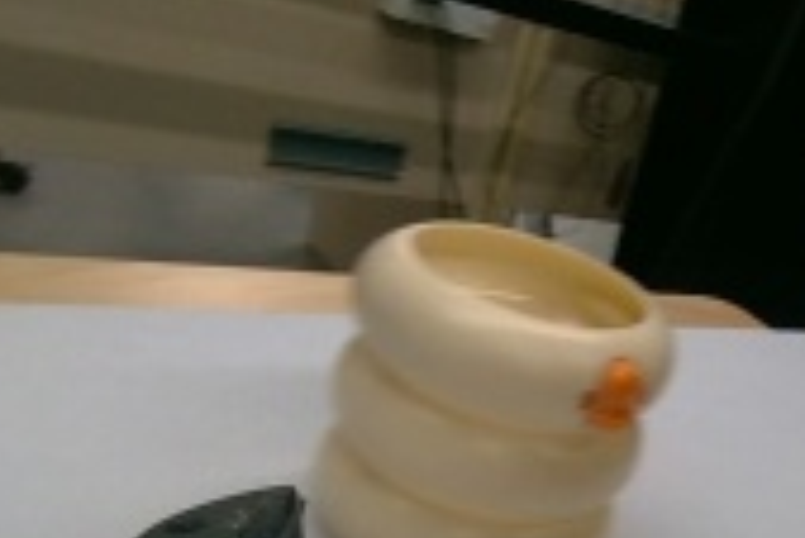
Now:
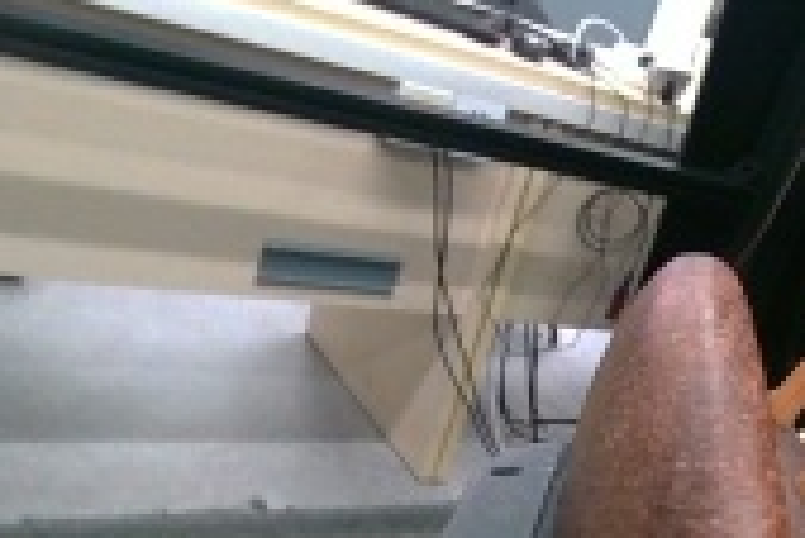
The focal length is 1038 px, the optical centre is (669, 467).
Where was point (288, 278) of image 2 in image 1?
[296, 160]
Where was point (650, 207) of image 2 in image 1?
[645, 91]
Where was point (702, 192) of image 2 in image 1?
[701, 54]
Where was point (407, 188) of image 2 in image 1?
[410, 69]
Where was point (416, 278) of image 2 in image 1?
[421, 163]
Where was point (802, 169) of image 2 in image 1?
[799, 30]
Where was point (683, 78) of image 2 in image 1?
out of view
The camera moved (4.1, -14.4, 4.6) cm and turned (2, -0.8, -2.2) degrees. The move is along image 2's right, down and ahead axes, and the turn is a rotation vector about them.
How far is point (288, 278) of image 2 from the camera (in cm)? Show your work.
Same point in image 1: (296, 160)
Lens distortion: small
Corrected for the turn = (296, 160) rotated by (-2, 0.8, 2.2) degrees = (327, 187)
Parallax in y = 187 - 278 = -91 px
Pixels from centre = 187 - 467 = -280 px
Depth = (focal length × move down - pixels from centre × move ahead) / parallax = (1038 × (-14.4) - (-280) × 4.6) / (-91) = (-14947.2 - (-1288)) / (-91) = -13659.2 / (-91) = 150.1 cm
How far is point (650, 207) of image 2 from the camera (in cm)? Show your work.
Same point in image 1: (645, 91)
Lens distortion: small
Corrected for the turn = (645, 91) rotated by (-2, 0.8, 2.2) degrees = (673, 131)
Parallax in y = 131 - 207 = -76 px
Pixels from centre = 131 - 467 = -336 px
Depth = (focal length × move down - pixels from centre × move ahead) / parallax = (1038 × (-14.4) - (-336) × 4.6) / (-76) = (-14947.2 - (-1545.6)) / (-76) = -13401.6 / (-76) = 176.3 cm
